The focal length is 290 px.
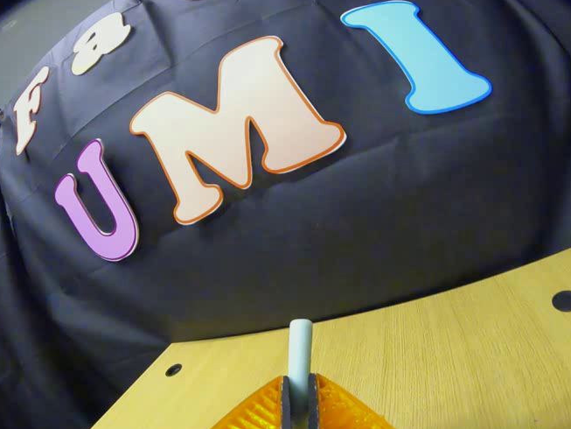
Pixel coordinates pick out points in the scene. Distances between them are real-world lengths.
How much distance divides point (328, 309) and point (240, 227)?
252 mm

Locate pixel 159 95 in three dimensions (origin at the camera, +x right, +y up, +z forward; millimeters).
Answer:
(-248, 279, 475)

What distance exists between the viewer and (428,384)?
0.263 m

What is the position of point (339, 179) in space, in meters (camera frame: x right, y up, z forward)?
(0.087, 0.067, 0.447)

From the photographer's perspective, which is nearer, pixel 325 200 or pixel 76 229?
pixel 325 200

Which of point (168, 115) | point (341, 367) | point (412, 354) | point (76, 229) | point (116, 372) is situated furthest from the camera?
point (116, 372)

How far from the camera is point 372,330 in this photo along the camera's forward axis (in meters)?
0.438

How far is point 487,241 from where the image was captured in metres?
0.413

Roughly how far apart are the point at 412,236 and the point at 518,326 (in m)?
0.249

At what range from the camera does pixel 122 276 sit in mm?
575

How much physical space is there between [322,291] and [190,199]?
32.3 centimetres

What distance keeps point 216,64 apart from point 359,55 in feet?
0.835

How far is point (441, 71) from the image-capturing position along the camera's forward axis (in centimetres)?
36.0

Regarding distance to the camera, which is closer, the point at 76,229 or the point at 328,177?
the point at 328,177

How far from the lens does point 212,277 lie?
0.556m

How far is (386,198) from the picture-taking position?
1.436 ft

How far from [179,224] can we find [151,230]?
7.6 centimetres

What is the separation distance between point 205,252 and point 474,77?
632mm

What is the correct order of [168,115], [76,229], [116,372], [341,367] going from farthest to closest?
[116,372] → [76,229] → [168,115] → [341,367]

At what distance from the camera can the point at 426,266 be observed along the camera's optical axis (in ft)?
1.497

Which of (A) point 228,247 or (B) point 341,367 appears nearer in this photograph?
(B) point 341,367

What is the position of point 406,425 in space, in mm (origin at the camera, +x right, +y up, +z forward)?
(141, -271, 213)

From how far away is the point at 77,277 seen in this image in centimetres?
56.7
